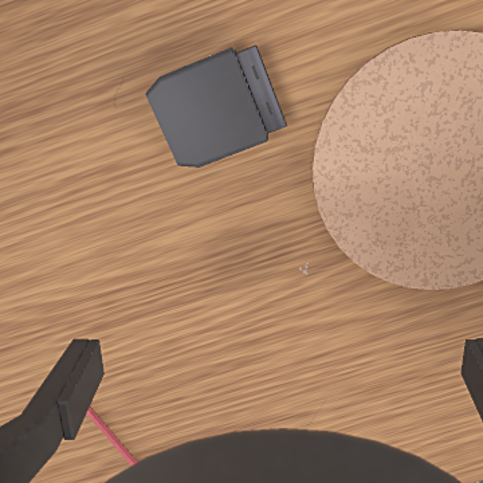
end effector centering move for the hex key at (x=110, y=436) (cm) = 7 left, 7 down
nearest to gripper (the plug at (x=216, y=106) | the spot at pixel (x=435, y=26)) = plug at (x=216, y=106)
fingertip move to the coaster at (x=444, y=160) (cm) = 5 right, 3 up, 6 forward
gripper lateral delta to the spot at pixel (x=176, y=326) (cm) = 4 left
